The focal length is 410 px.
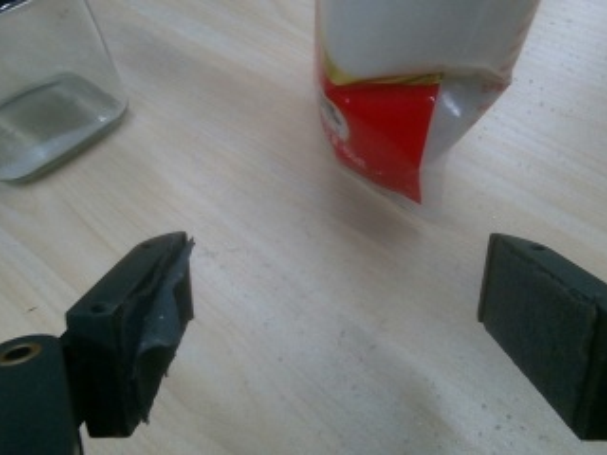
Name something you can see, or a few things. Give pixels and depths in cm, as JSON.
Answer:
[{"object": "pouch", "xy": [408, 86], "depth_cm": 11.9}]

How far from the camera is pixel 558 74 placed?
0.22 metres

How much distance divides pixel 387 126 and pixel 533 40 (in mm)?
171

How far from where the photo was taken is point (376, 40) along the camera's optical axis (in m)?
0.11

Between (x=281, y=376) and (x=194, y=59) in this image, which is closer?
(x=281, y=376)

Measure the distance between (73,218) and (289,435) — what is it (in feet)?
0.41

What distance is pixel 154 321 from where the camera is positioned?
0.236ft

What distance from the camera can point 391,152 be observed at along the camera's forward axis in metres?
0.14

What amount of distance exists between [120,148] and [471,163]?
0.16 metres

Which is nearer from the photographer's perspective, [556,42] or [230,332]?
[230,332]

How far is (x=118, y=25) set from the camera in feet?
0.84

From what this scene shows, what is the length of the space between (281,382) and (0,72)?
0.15m

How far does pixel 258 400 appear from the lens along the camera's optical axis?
0.429 ft

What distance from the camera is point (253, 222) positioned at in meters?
0.17

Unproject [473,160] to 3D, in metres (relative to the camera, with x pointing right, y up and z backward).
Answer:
(0.077, 0.030, -0.187)

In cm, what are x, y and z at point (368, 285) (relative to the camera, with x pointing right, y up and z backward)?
(2.4, -2.1, -15.3)

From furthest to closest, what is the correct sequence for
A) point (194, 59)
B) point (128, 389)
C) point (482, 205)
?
point (194, 59)
point (482, 205)
point (128, 389)

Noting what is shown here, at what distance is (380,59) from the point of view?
0.12 meters
